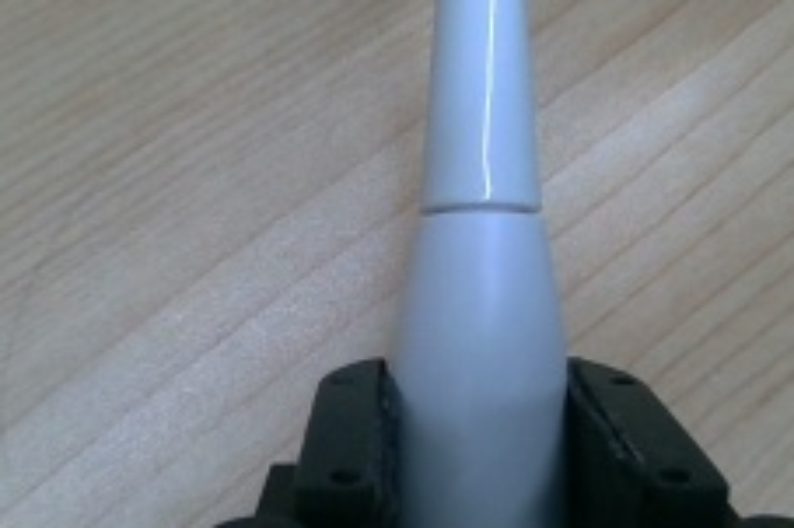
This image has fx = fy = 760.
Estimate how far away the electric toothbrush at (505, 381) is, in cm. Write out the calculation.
Real size ≈ 2.1 cm
Endpoints: (397, 381), (564, 381)
Apparent size = 564 - 397 = 167 px
Distance from the camera = focal length · real size / apparent size = 760 · 2.1 / 167 = 9.6 cm
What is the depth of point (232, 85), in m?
0.130
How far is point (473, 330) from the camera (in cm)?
9.1
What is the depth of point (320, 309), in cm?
12.8
